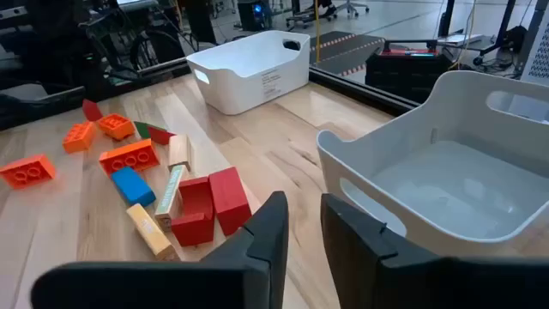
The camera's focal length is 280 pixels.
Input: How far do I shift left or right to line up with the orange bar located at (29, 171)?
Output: 347 mm left
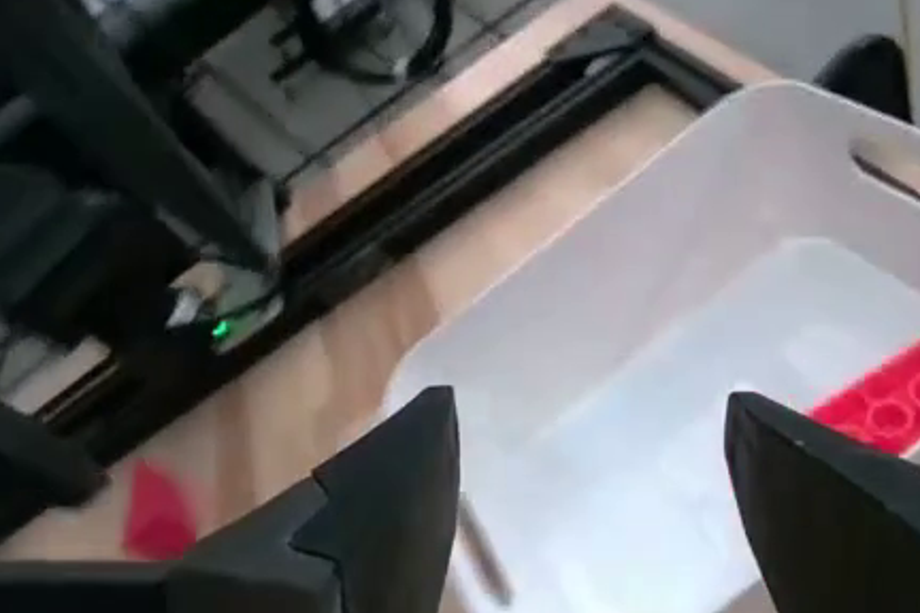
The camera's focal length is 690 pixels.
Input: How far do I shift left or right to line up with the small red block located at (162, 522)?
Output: 217 mm left
